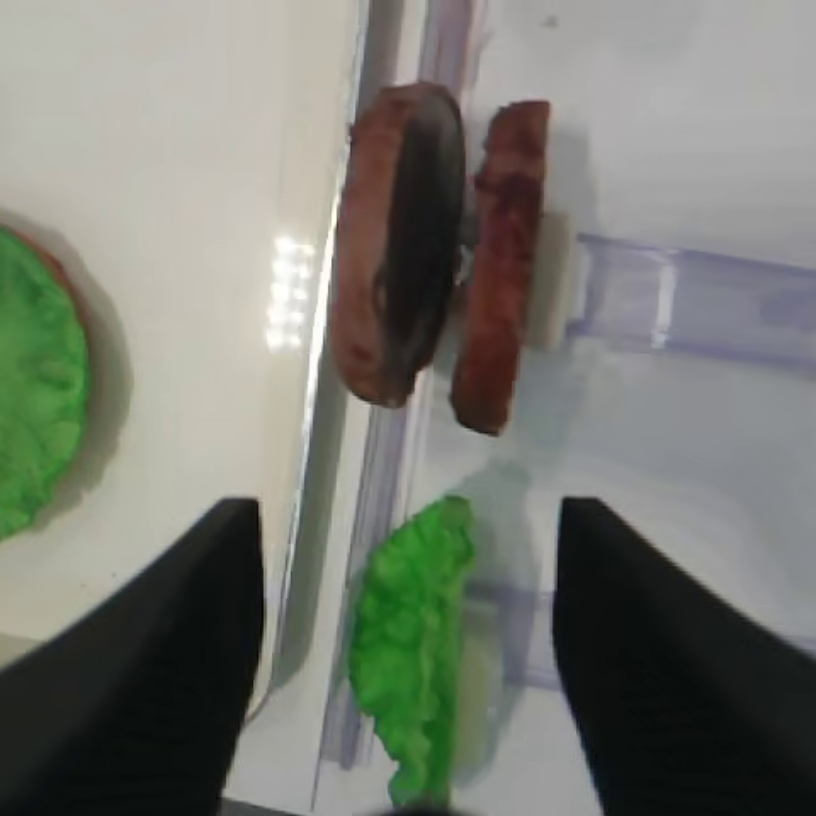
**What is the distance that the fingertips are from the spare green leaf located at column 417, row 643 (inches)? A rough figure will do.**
7

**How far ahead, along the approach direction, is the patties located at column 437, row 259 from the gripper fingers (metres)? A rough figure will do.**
0.14

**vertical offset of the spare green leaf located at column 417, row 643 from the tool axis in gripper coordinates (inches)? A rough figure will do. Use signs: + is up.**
-5

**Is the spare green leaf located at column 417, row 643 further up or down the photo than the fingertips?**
down

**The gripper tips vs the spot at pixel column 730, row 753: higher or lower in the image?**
higher

